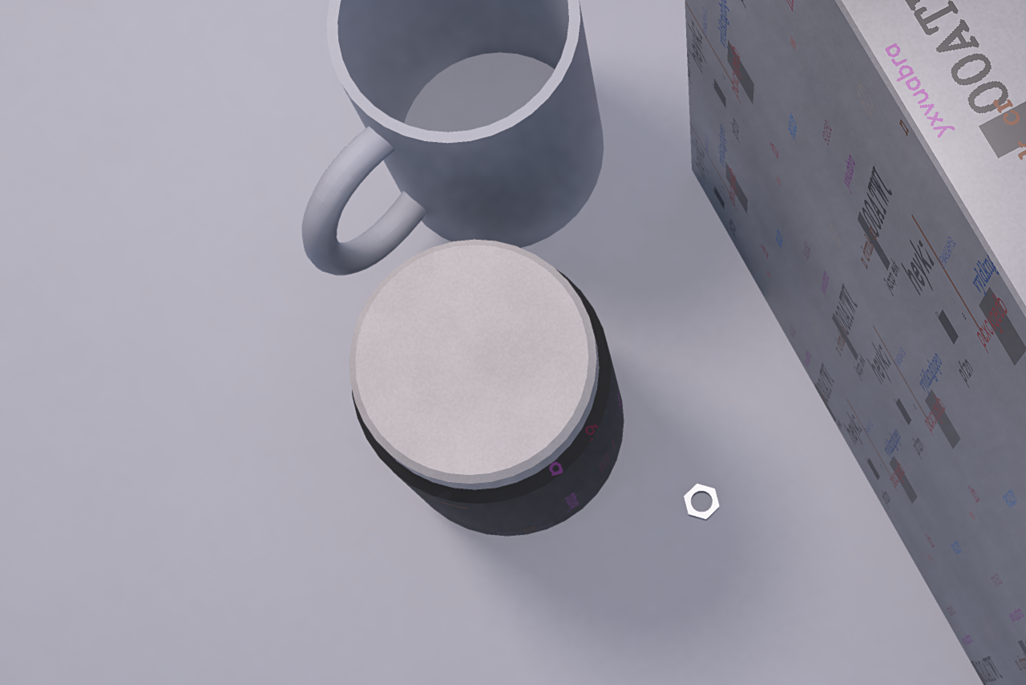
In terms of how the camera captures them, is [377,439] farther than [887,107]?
Yes

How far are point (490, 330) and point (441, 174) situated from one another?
56 millimetres

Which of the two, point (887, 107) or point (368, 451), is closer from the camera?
point (887, 107)

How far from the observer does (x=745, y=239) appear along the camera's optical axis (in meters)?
0.59

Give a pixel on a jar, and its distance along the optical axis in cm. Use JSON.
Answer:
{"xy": [487, 387], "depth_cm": 50.9}

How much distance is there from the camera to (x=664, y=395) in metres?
0.61

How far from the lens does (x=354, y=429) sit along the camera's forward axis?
24.20 inches

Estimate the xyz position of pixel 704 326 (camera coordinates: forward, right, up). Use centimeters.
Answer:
(61.0, 6.0, 0.5)

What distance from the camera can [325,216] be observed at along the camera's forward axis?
1.762 feet

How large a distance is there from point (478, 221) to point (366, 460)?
0.279 feet

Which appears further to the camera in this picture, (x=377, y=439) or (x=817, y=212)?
(x=377, y=439)

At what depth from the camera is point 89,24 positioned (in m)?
0.65

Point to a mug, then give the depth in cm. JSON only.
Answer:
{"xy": [458, 91], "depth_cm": 63.1}

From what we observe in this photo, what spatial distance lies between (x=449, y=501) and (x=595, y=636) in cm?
9.1

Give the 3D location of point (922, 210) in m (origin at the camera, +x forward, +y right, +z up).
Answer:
(0.360, 0.076, 0.024)

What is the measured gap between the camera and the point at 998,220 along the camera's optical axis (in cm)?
33.2

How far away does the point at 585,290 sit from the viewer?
24.27 inches

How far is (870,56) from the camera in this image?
34.1 centimetres

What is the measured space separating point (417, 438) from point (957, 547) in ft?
0.47
